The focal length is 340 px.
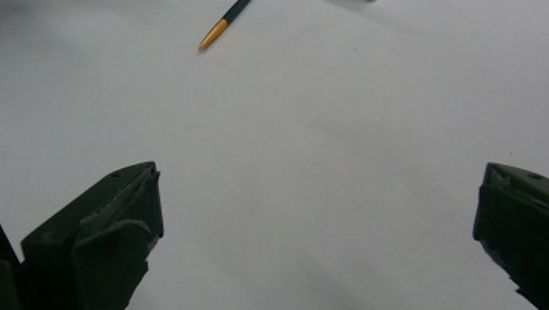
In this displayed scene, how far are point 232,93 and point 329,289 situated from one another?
0.149 m

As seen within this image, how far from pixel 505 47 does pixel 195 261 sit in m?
0.268

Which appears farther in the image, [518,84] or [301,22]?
[301,22]

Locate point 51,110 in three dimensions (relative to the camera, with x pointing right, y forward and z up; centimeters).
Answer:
(-16.2, 24.8, 3.3)

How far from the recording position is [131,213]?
76mm

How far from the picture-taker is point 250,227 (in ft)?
0.593

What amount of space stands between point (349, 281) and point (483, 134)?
127 millimetres

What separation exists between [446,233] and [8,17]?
41.7 cm

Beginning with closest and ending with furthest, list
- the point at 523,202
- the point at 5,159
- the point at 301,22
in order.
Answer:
the point at 523,202
the point at 5,159
the point at 301,22

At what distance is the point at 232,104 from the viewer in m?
0.237

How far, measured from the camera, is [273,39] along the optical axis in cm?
27.8

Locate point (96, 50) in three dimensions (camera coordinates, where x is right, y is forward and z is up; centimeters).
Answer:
(-15.1, 28.9, 8.9)

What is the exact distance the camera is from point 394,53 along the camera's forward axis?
256 mm

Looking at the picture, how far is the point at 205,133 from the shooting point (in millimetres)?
223

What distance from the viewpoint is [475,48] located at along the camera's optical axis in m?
0.252

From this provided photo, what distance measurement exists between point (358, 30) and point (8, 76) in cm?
28.7

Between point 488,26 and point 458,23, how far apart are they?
0.023 metres

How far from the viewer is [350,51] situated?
26.1cm

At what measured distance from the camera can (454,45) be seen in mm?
256

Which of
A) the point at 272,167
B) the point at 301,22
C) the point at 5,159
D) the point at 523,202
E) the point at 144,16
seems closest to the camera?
the point at 523,202

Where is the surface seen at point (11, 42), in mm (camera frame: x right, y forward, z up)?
(-234, 305, 100)

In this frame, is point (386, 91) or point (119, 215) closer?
point (119, 215)

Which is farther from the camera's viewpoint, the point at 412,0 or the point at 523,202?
the point at 412,0
